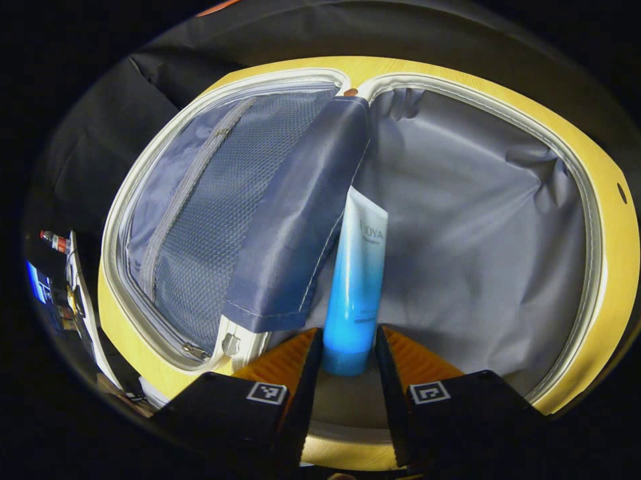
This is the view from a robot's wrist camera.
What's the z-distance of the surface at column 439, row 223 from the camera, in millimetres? Approx. 140 mm.
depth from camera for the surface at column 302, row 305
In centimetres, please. Approx. 12.0 cm.
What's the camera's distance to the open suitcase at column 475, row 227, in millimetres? Approx. 132 mm.
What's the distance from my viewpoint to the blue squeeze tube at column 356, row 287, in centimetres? Approx. 11.0 cm.
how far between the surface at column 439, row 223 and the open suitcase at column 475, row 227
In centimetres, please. Approx. 3.1 cm.
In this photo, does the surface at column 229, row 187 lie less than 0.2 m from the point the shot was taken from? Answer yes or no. Yes.
